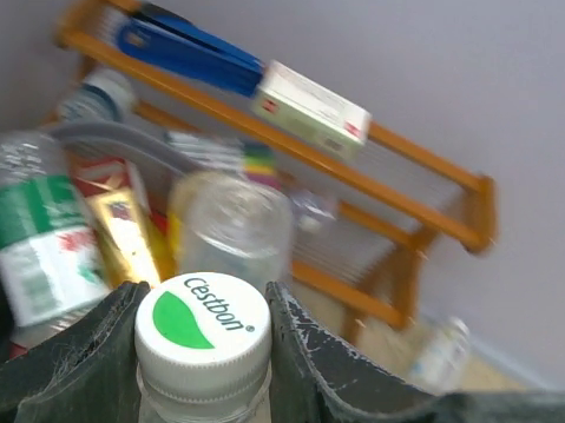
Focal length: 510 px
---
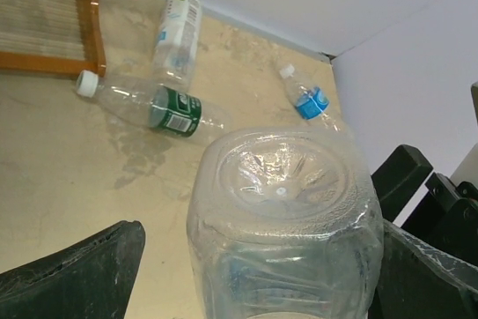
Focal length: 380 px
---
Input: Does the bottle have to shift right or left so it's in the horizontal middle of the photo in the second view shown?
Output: right
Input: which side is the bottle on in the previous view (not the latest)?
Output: left
